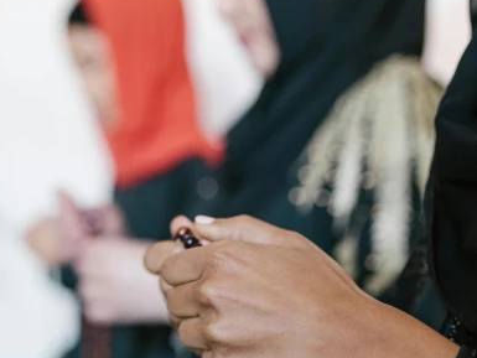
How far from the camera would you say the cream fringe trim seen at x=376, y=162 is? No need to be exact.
1.3 meters

